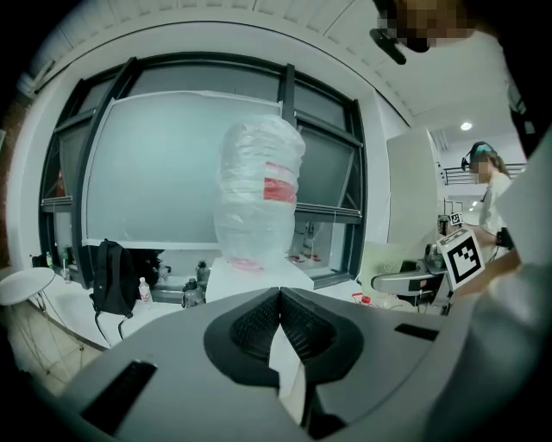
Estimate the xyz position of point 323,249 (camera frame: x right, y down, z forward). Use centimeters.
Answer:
(61.6, 36.5, 166.6)

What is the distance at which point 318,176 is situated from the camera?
1131mm

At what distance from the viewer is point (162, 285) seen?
0.784 m

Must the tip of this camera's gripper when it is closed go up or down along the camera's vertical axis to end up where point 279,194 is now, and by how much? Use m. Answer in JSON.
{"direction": "up", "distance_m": 0.124}

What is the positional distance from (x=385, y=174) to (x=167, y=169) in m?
1.771

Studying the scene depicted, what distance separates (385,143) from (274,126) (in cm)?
132.4

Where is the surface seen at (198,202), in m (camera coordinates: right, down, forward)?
(-0.525, -0.129, 0.787)

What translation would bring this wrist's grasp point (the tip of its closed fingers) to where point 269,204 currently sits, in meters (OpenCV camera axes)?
(-0.028, -0.097, 0.212)

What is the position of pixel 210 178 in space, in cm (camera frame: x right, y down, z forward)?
(-45.6, -29.4, 79.8)

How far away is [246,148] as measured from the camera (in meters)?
0.296

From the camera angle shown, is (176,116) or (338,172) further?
(338,172)

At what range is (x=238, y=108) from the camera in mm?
805

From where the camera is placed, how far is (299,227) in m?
1.614

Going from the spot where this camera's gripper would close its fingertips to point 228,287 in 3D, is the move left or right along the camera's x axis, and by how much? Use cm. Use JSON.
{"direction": "left", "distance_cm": 12.8}

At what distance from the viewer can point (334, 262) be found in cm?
153.4

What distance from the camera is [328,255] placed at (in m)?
1.679

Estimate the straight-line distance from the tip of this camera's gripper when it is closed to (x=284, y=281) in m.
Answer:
0.257

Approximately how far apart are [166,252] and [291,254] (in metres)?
1.344

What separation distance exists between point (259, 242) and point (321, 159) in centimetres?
112.4

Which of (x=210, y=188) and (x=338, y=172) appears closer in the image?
(x=210, y=188)

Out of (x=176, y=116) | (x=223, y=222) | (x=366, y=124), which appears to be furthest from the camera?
(x=366, y=124)

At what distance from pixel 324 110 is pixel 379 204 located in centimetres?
117.5

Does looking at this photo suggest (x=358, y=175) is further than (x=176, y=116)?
Yes

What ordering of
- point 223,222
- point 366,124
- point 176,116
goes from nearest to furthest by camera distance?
point 223,222
point 176,116
point 366,124

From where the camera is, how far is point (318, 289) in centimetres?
108.1

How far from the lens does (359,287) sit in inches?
42.71

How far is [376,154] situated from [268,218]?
4.641ft
